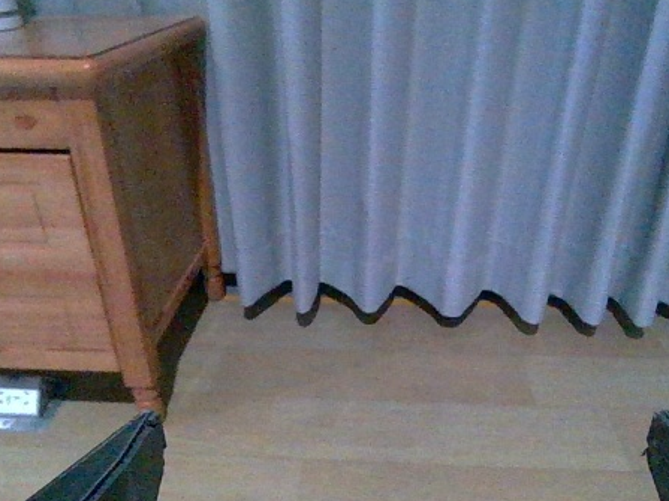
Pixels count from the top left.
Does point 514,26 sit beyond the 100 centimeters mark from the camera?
No
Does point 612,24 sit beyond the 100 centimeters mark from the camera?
No
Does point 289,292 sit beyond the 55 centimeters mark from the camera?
Yes
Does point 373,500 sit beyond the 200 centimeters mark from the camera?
No
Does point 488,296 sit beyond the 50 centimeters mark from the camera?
Yes
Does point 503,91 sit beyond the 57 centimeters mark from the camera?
Yes
